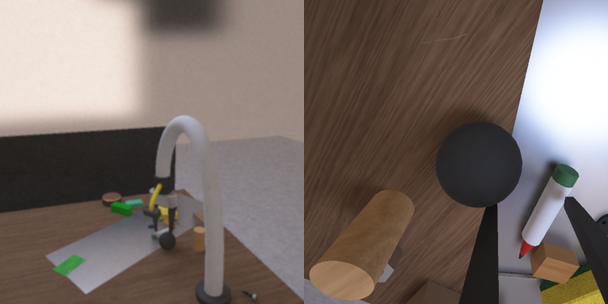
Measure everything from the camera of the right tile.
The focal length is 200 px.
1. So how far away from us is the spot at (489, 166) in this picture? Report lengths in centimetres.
10.8 centimetres
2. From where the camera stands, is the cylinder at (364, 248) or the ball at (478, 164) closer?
the ball
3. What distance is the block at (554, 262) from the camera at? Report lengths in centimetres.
18.0 centimetres
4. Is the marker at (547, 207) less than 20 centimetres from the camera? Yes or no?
yes
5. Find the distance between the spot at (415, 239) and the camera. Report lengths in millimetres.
221 millimetres
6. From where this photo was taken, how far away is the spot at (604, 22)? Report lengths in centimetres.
10.8 centimetres
